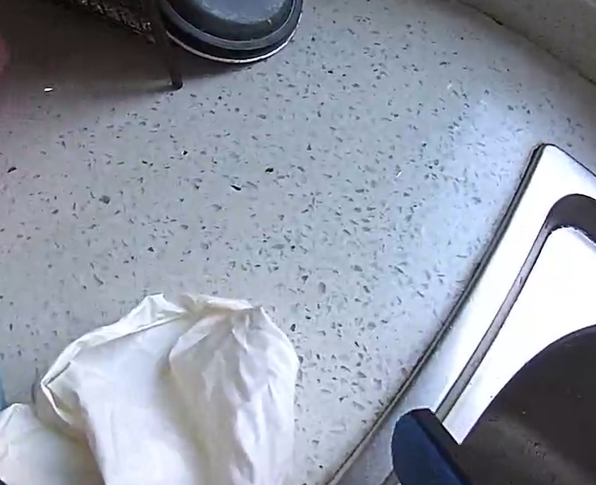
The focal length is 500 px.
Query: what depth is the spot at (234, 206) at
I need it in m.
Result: 0.194
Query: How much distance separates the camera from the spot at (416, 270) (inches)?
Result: 7.3
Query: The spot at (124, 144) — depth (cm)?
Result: 20.5
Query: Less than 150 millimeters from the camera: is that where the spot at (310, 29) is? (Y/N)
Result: N.
